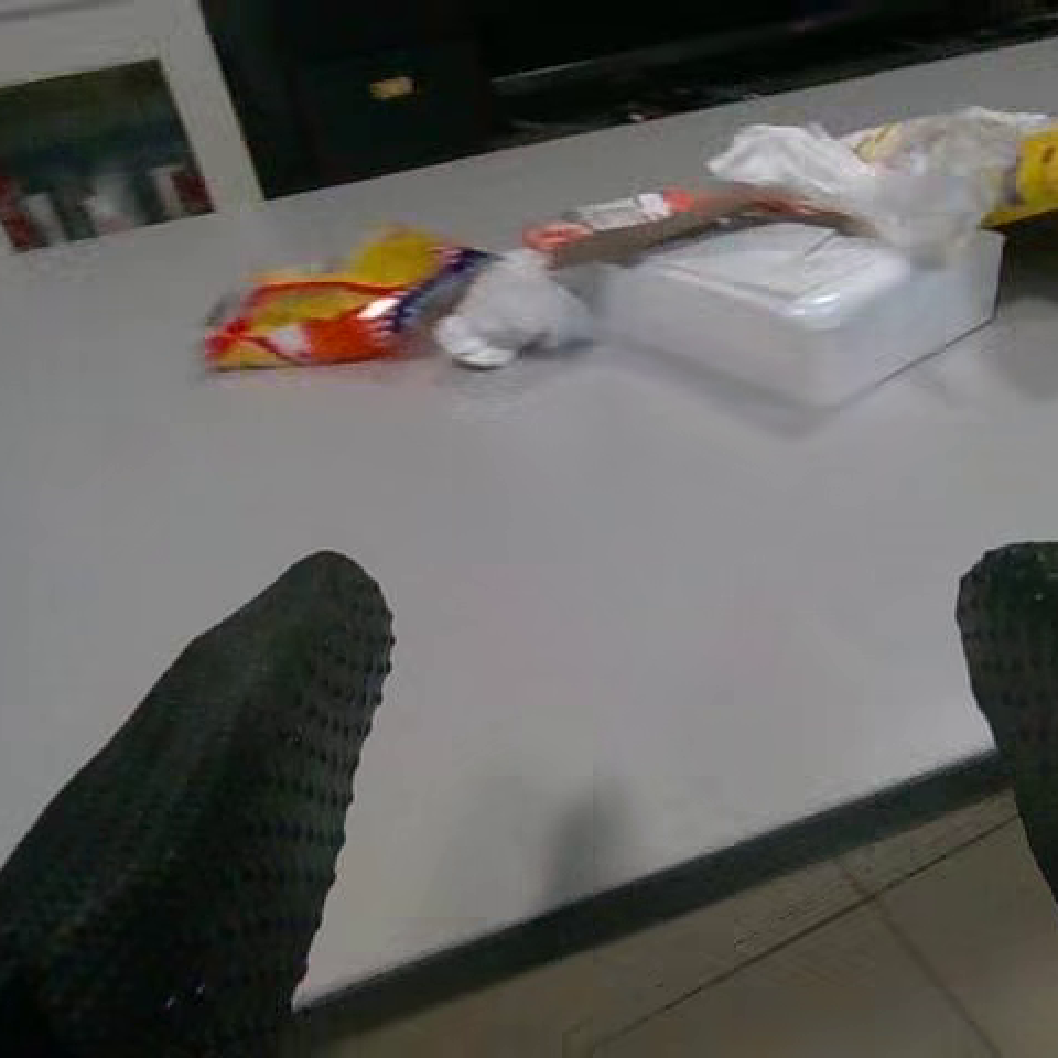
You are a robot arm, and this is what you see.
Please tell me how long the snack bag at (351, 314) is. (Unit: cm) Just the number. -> 14.0
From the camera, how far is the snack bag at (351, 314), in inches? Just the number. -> 15.6
